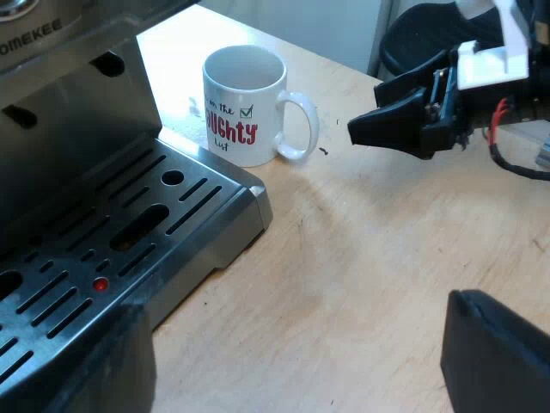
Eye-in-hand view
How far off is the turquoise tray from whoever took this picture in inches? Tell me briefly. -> I can't spot any turquoise tray.
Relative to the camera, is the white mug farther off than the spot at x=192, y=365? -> yes
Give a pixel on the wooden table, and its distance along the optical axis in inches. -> x=361, y=258, 18.5in
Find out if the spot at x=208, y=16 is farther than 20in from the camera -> yes
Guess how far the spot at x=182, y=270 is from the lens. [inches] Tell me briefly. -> It's 15.3in away.
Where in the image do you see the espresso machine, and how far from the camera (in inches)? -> x=69, y=95, 14.9in
